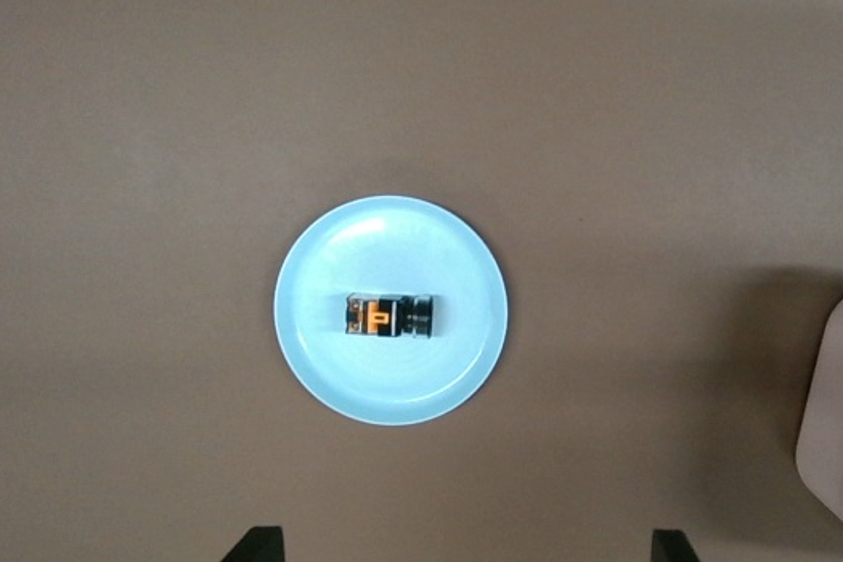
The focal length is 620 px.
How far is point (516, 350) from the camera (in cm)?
52.9
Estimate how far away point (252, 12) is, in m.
0.471
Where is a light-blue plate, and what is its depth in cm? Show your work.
Pixel: (386, 244)
Edge pixels: (275, 310), (506, 310)
Span in pixels = 506 - 275 = 231 px
Actual span: about 18.5 cm
Depth = focal length * actual span / span in pixels = 620 * 18.5 / 231 = 49.7 cm
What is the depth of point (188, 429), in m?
0.521
